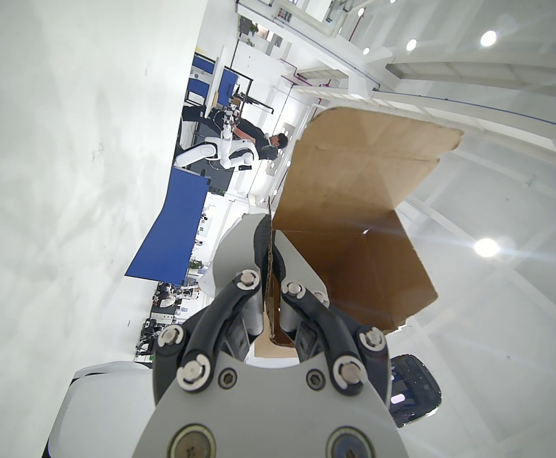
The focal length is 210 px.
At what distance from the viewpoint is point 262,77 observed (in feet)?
21.890

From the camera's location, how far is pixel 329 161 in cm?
13.4

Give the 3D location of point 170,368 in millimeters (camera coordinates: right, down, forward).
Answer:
(-33, 44, 67)

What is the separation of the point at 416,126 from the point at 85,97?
243 mm

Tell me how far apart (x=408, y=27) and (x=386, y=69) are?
1073mm

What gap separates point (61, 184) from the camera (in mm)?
158

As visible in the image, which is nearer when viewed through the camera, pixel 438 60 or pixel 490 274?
pixel 490 274

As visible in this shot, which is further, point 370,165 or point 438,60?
point 438,60

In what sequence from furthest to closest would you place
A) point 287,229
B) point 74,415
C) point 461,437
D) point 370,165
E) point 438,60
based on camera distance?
point 438,60, point 461,437, point 74,415, point 287,229, point 370,165

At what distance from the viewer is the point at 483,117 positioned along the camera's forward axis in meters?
3.599

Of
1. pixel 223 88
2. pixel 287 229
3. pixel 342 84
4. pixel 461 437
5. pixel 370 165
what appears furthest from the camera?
pixel 342 84

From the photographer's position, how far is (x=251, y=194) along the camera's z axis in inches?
315.47

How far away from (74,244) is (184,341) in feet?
0.703

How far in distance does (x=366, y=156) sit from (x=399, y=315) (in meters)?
0.132

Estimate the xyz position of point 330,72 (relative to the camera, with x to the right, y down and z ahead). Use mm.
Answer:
(1960, -5331, 6590)

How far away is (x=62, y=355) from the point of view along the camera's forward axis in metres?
0.223

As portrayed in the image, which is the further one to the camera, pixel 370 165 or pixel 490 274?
pixel 490 274

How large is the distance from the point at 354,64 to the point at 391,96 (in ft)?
4.785

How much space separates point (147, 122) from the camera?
1.026ft

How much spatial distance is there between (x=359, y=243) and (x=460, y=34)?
7013 millimetres

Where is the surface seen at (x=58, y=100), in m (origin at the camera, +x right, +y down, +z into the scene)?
(-0.145, -0.092, 0.128)

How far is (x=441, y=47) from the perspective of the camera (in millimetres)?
4221

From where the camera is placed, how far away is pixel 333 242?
22.2cm
